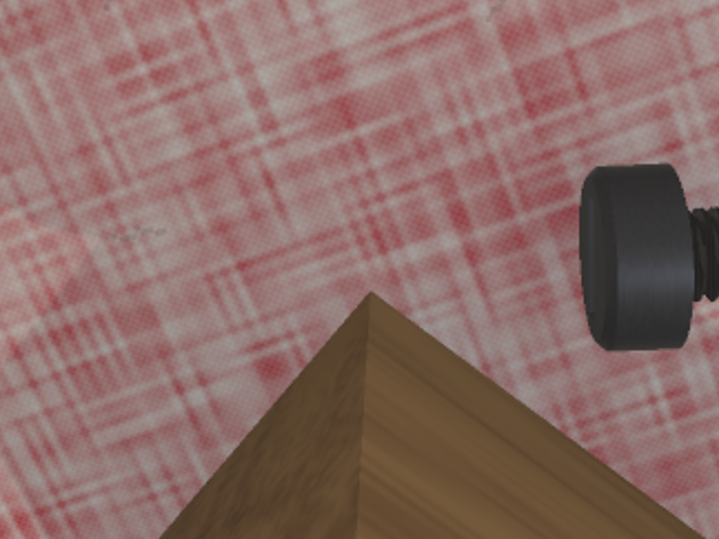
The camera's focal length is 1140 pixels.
[request] How far is it from the point at (389,56) over to the point at (624,52)?
(A) 3 mm (B) 25 mm (C) 7 mm (D) 13 mm
[reply] B
[request] Depth to the point at (389,56), please.
(A) 120 mm (B) 26 mm (C) 55 mm
[reply] A
[request] Please tell me the depth of the point at (165,347) as seen from the camera.
(A) 40 mm (B) 133 mm (C) 22 mm (D) 73 mm
[reply] B
[request] How far is the point at (120,182) located from the point at (675,471)?
(A) 8 mm (B) 73 mm (C) 17 mm (D) 35 mm
[reply] B
[request] distance camera the point at (547,293)
(A) 129 mm (B) 69 mm (C) 37 mm
[reply] A
[request] Along the viewing direction, how far away is the point at (675,471)?
(A) 137 mm (B) 19 mm (C) 71 mm (D) 37 mm
[reply] A
[request] The point at (547,293) is how far from the point at (396,89)?
(A) 64 mm (B) 140 mm (C) 29 mm
[reply] C
[request] Quick one: depth of the point at (120,182)?
(A) 126 mm (B) 81 mm (C) 33 mm (D) 52 mm
[reply] A
